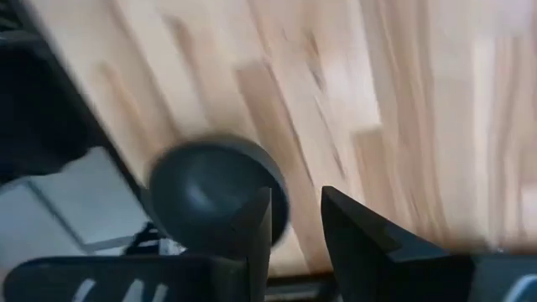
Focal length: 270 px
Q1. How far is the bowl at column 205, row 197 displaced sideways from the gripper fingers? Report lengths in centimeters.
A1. Left 9.1 cm

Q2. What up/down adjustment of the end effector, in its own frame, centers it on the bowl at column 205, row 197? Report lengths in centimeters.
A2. Down 10.9 cm

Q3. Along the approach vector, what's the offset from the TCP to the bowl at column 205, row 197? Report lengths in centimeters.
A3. About 18.9 cm

